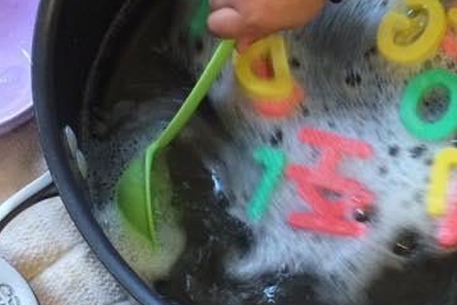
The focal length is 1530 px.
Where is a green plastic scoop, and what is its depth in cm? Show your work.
Pixel: (155, 178)
Edges: (129, 226), (229, 40)
Size in the image = √((229 - 129)² + (226 - 40)²) = 211 px
Physical size ≈ 9.6 cm
Distance from the camera = focal length × physical size / size in the image = 1530 × 9.6 / 211 = 69.6 cm
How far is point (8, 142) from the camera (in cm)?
75.2
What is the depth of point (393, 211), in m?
0.723
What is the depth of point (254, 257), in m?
0.712
